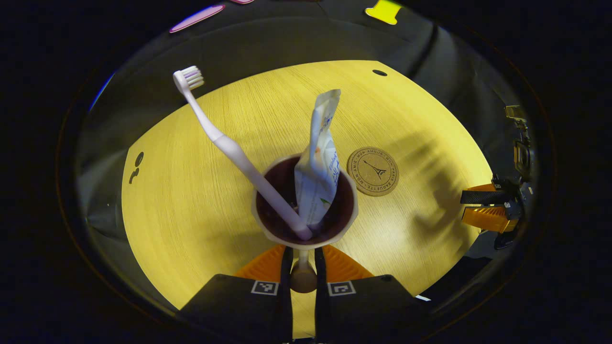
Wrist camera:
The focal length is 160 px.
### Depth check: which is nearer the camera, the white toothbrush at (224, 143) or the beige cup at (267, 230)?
That's the white toothbrush.

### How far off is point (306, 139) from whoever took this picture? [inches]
About 10.2 in from the camera.

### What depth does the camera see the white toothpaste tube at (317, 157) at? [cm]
8.9 cm.

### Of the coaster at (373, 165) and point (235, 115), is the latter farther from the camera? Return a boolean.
True

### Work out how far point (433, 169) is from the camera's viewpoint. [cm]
Around 23.6 cm.

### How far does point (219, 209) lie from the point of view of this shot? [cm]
About 21.5 cm.

